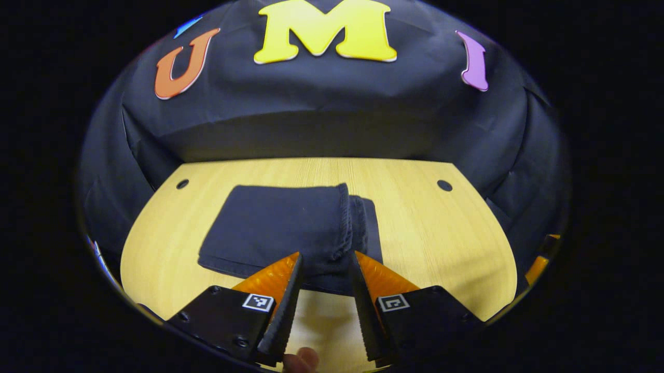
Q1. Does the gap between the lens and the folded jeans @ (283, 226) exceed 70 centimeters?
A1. No.

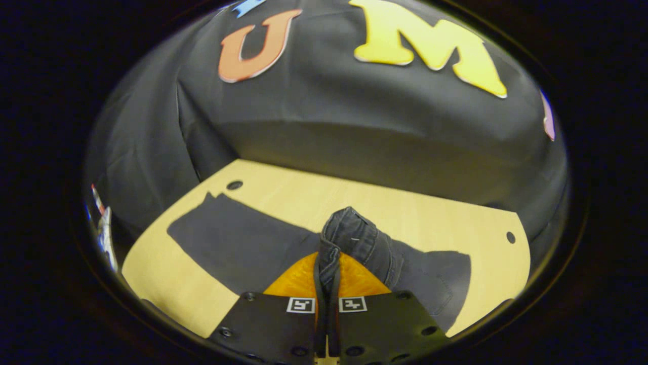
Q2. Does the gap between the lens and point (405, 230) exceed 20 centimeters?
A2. Yes.

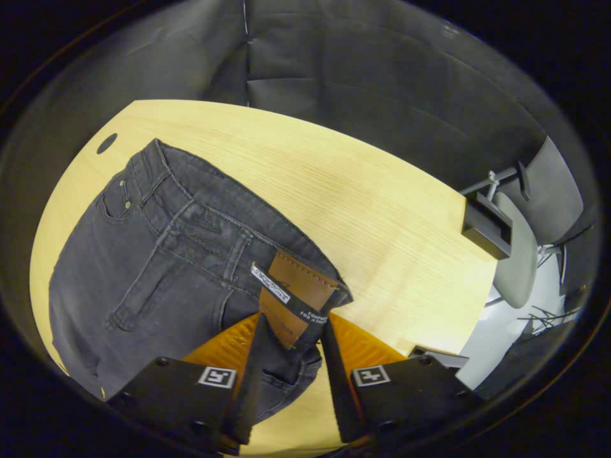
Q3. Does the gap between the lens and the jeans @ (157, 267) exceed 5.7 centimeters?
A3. Yes.

